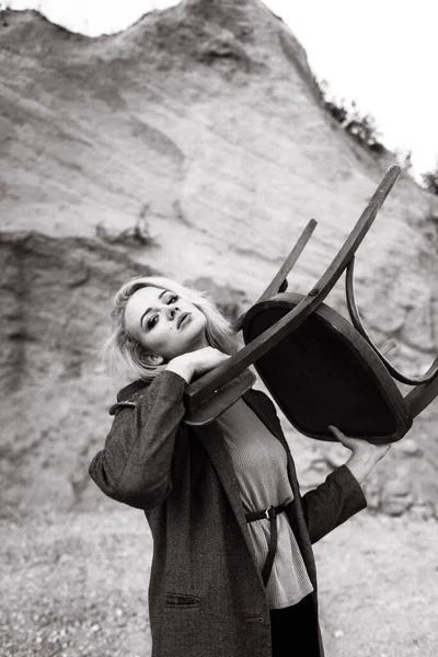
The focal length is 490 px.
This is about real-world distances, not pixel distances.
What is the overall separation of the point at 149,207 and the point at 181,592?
159 inches

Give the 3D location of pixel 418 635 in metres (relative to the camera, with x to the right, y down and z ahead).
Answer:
(1.18, 1.81, 2.89)

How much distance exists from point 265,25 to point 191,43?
929 millimetres

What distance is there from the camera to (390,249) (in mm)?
4922

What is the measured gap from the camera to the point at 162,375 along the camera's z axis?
1.18 m

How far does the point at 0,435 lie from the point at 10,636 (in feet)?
5.56

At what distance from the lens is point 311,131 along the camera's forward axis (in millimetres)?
5355

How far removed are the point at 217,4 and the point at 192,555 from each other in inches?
238

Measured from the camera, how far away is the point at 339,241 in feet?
16.0

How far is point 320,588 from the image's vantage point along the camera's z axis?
3234 mm

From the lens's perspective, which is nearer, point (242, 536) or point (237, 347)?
point (242, 536)

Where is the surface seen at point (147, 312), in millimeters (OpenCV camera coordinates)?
(-210, -46, 1435)

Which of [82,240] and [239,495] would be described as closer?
[239,495]

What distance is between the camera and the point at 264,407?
63.2 inches

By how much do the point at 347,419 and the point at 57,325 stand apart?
3426 mm

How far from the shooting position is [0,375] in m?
4.24

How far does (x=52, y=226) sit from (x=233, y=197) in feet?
5.82

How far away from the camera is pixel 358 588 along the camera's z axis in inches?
129

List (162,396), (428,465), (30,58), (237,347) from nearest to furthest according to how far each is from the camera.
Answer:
(162,396), (237,347), (428,465), (30,58)

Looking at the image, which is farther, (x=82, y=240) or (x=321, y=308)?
(x=82, y=240)

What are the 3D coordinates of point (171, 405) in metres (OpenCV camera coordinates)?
(-0.11, 0.18, 1.14)

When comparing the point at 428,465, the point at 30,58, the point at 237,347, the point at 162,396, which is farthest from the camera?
the point at 30,58

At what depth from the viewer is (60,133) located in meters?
4.82
